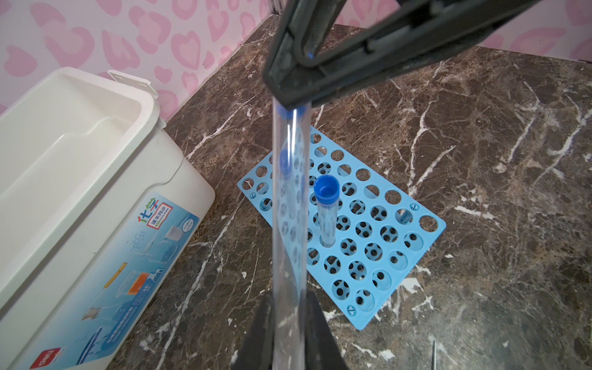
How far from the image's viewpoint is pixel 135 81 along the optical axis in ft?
0.820

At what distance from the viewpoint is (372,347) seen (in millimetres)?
219

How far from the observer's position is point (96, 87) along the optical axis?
23.7cm

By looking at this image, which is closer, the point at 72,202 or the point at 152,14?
the point at 72,202

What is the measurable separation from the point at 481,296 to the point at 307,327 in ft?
0.824

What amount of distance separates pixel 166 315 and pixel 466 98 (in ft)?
1.735

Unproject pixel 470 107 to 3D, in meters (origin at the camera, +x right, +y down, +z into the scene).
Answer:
(0.275, -0.109, 0.314)

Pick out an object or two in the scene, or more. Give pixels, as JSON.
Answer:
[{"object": "clear blue-capped tube", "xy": [290, 224]}]

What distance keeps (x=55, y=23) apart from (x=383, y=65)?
1.619 ft

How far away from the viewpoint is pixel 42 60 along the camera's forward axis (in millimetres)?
315

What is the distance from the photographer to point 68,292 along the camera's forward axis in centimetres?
18.7

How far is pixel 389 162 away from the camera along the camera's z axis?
0.304 metres

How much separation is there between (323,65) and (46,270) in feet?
0.818

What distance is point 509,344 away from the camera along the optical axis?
7.79 inches

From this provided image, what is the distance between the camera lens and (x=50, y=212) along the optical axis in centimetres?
30.6

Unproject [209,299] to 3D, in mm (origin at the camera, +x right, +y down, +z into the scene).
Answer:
(-105, 143, 276)

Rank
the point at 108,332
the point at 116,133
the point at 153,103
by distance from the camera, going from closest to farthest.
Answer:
the point at 153,103 → the point at 108,332 → the point at 116,133

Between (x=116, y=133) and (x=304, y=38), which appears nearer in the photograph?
(x=304, y=38)
